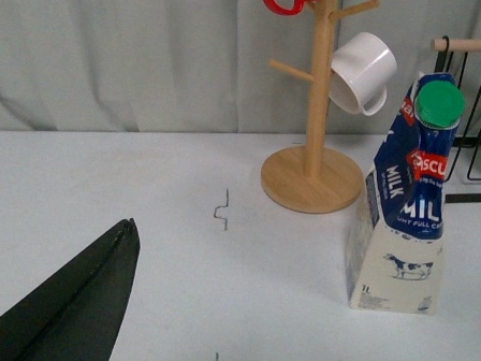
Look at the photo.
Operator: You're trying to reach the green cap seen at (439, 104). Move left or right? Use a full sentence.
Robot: To bring the tool in line with the green cap seen at (439, 104), nudge it right.
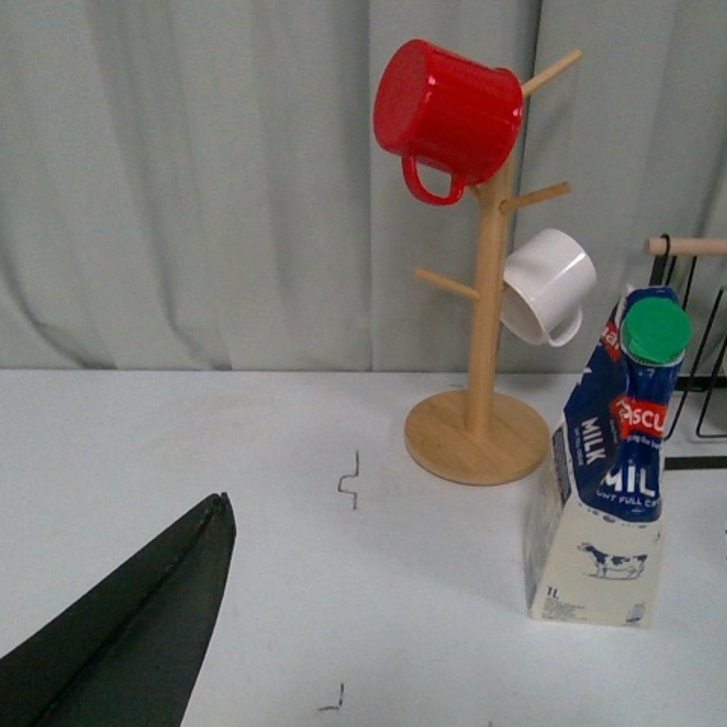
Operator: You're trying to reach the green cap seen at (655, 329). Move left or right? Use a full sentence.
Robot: To bring the tool in line with the green cap seen at (655, 329), nudge it right.
